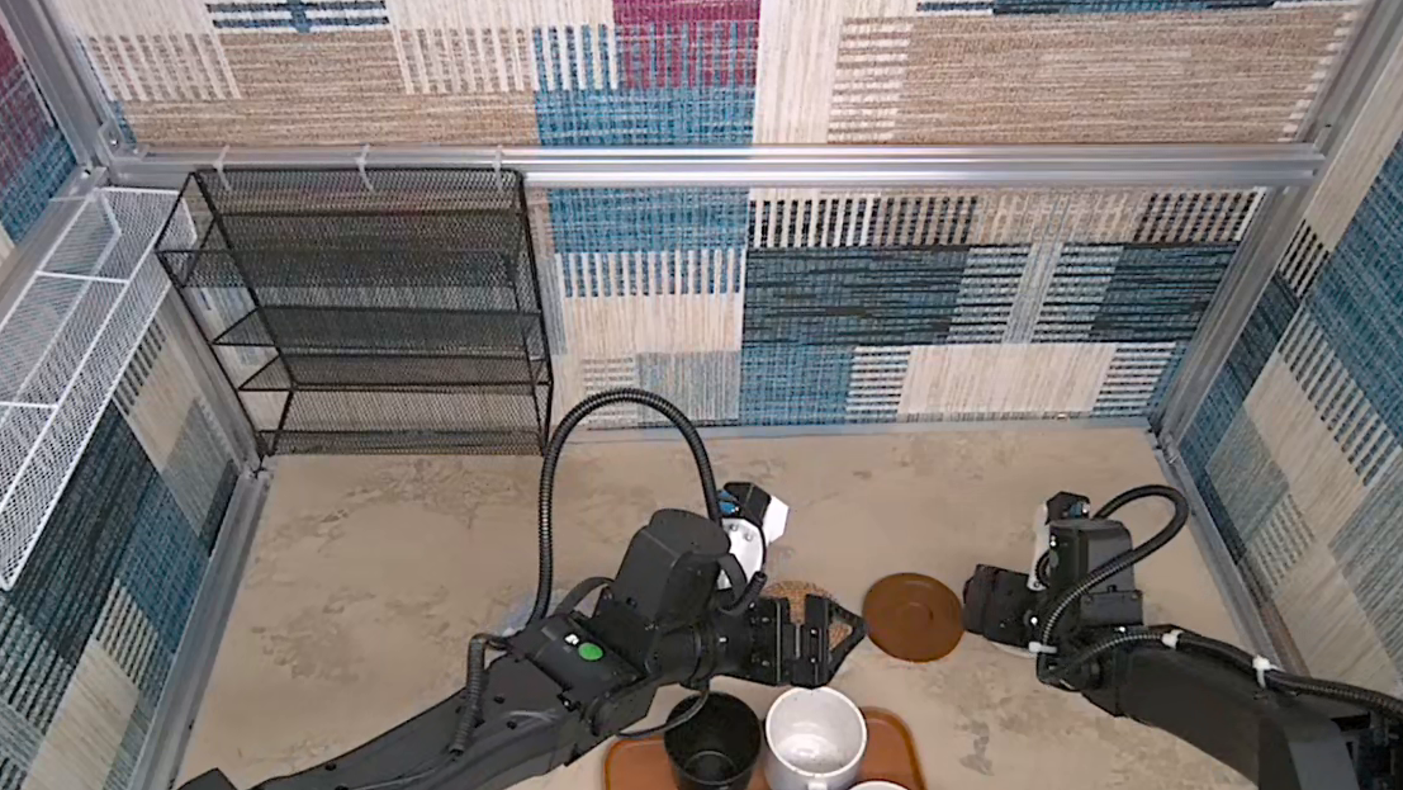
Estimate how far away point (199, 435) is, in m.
1.161
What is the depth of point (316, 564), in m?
1.121
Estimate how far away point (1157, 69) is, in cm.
91.0
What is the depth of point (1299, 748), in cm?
48.9
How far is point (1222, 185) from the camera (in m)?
1.009
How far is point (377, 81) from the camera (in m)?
0.903
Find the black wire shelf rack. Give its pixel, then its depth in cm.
(351, 312), 111.5 cm
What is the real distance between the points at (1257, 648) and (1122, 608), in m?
0.445
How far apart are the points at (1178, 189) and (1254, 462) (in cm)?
32.2
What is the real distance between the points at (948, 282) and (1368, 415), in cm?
43.4
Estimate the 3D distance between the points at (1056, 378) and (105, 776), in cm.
116.4
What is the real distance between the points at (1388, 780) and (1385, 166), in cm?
65.2
